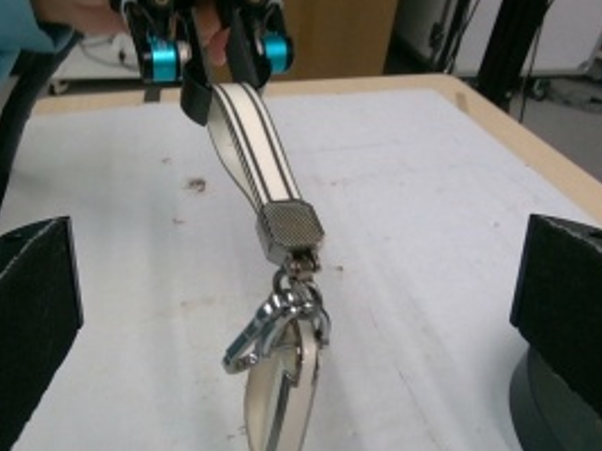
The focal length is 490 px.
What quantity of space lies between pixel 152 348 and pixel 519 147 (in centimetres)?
48.7

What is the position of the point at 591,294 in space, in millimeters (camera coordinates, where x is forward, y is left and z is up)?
(84, -46, -11)

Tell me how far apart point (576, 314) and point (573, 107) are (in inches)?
105.91

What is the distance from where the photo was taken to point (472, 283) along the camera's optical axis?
0.378m

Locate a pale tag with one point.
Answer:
(285,407)

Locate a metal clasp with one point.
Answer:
[276, 321]

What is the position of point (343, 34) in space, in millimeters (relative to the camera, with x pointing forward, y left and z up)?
(1981, -167, 764)

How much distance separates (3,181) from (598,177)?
205.3 centimetres

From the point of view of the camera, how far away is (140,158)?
470 millimetres

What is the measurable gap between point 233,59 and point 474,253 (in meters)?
0.280

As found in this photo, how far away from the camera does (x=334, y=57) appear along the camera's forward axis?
2.027 meters

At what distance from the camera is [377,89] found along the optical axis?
69.2cm

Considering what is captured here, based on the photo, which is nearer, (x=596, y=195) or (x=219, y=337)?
(x=219, y=337)

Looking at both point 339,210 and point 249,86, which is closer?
point 249,86

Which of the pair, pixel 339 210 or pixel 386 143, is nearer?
pixel 339 210

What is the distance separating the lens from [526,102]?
7.943ft

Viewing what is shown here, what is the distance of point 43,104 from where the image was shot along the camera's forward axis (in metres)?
0.553

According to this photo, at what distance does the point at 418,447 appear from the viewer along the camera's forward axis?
0.272 m

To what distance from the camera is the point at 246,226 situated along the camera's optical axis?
1.322 feet
